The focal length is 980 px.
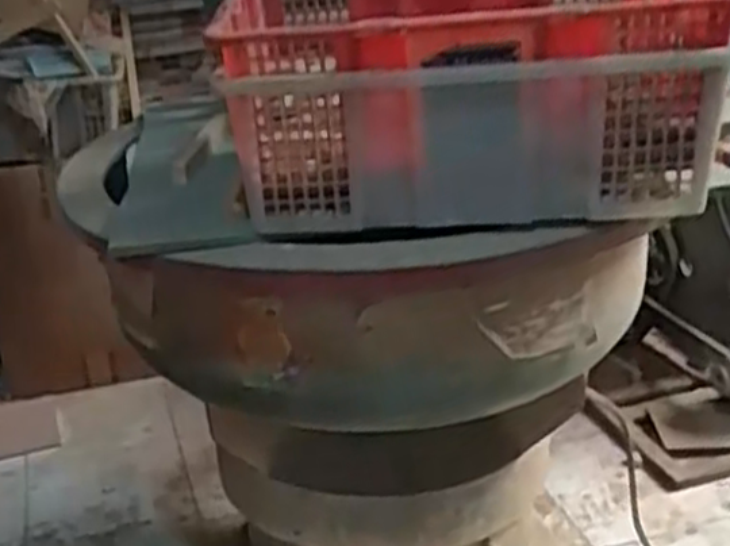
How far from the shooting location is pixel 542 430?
1.22 meters

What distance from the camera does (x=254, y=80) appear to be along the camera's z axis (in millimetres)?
902

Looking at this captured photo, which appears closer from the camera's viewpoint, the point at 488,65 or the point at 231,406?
the point at 488,65

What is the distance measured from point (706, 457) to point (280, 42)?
4.232 ft

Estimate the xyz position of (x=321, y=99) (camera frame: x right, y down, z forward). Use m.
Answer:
(-0.039, -0.155, 0.868)

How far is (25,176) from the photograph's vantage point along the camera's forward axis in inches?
81.34

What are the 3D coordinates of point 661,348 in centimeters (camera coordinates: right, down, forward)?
(62.4, 15.8, 210.8)

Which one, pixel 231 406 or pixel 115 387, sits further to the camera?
pixel 115 387

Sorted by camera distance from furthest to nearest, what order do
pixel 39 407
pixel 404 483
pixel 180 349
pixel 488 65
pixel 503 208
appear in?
pixel 39 407 > pixel 404 483 > pixel 180 349 > pixel 503 208 > pixel 488 65

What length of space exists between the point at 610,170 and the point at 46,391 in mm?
1716

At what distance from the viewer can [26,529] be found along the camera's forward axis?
5.732 ft

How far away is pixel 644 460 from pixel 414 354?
37.31 inches

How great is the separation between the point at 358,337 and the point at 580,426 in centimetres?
114.2

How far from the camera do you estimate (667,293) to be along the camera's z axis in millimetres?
2073

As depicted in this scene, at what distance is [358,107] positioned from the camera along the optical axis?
88.0 centimetres

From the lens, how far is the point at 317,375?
3.353ft

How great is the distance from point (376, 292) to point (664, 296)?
4.222 feet

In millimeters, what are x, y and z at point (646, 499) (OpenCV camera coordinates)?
(485, 390, 1725)

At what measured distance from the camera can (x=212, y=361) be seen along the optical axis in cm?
108.5

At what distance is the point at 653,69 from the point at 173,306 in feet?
1.74

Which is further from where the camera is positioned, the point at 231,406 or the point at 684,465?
the point at 684,465

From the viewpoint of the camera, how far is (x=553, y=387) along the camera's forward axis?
112.5cm

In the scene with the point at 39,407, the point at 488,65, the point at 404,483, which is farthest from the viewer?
the point at 39,407
